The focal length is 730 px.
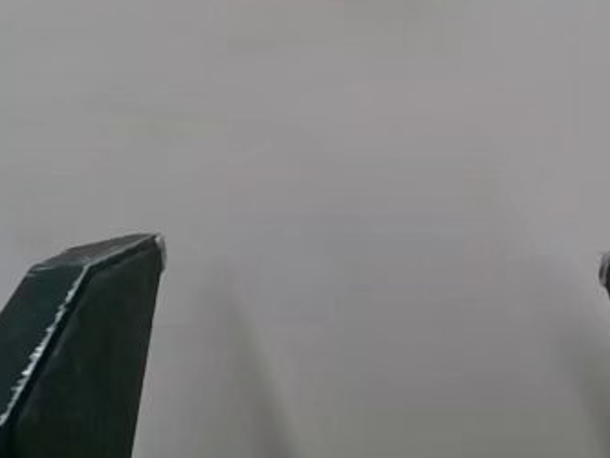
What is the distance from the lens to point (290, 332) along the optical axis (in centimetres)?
13.4

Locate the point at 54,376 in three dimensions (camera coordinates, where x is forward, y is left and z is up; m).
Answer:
(0.065, 0.022, -0.013)

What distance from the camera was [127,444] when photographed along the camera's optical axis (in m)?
0.09

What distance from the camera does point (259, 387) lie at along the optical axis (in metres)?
0.13

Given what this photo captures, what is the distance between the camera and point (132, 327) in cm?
8.7

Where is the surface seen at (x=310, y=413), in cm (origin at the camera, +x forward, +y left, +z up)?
(13.0, -0.1, -3.3)

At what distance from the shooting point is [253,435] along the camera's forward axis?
128mm

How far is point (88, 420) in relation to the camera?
7.2 centimetres

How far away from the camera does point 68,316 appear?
0.228ft

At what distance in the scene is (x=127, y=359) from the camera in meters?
0.09

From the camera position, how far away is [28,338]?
0.07m
